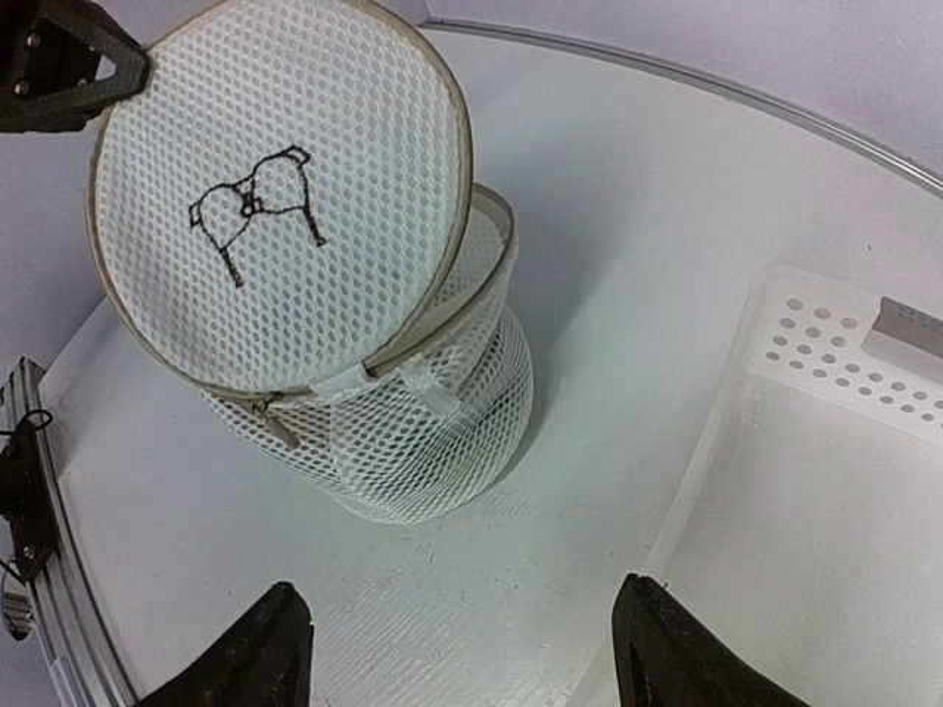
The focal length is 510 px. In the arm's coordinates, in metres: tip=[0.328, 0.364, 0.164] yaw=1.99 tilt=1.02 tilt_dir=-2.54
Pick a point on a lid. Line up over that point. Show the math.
Lid: pixel (283, 183)
Where the gripper would land: (559, 617)
Offset right in the picture ≈ -0.061 m
Offset up in the picture ≈ 0.136 m
Picture right, in the arm's axes = (cos(yaw), sin(yaw)) = (cos(1.99), sin(1.99)) = (-0.407, 0.913)
Picture up, in the arm's axes = (-sin(yaw), cos(yaw)) = (-0.913, -0.407)
Move = offset right × picture right + offset up × picture up = -0.061 × (-0.407, 0.913) + 0.136 × (-0.913, -0.407) = (-0.099, -0.111) m
Target = tip + move = (0.328, 0.364) + (-0.099, -0.111) = (0.229, 0.253) m
Distance to move = √((-0.099)² + (-0.111)²) = 0.149 m
Lined up to begin with (within 0.02 m)? 0.149 ≥ 0.02, so no
